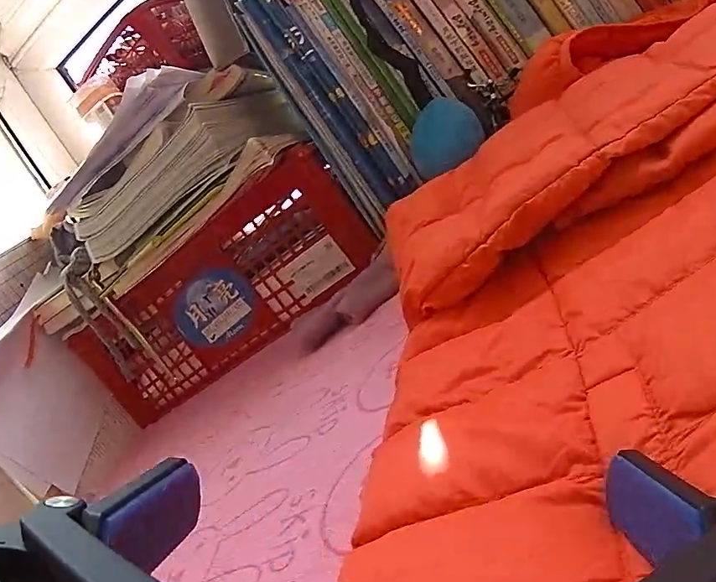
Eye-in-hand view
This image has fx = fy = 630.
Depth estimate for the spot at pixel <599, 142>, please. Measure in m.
0.258
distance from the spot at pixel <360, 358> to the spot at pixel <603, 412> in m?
0.252
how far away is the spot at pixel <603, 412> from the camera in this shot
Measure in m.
0.159
